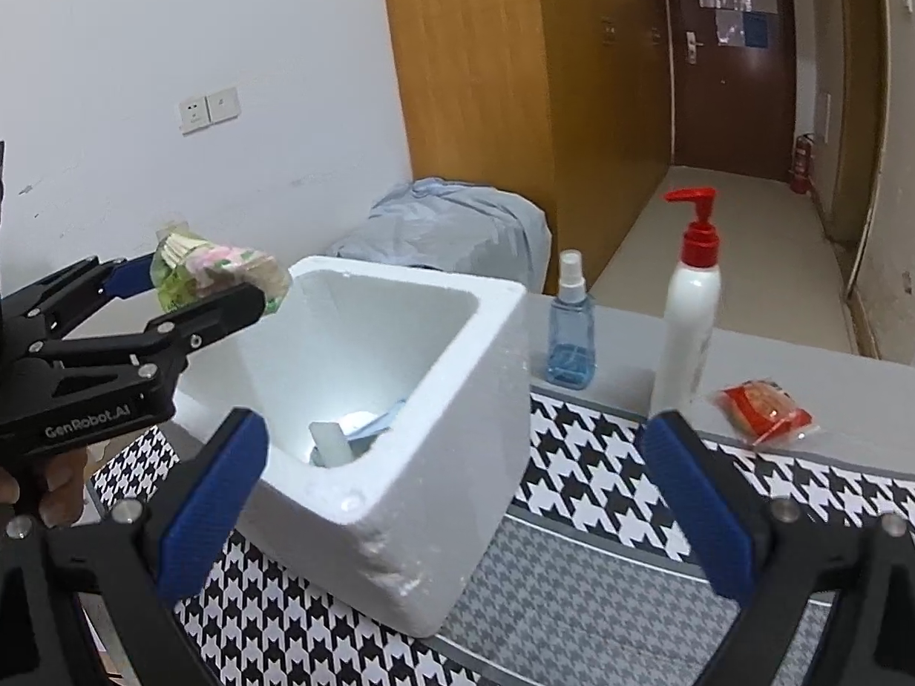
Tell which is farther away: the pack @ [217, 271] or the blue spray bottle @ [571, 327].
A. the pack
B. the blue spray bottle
B. the blue spray bottle
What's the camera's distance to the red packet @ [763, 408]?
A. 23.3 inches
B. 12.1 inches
B. 12.1 inches
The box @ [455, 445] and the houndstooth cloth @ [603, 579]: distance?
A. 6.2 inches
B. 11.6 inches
A. 6.2 inches
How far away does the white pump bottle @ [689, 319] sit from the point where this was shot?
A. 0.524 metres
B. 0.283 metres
B. 0.283 metres
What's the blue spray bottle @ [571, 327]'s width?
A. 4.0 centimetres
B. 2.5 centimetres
A. 4.0 centimetres
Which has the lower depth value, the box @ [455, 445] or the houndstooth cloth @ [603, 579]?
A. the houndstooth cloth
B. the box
B. the box
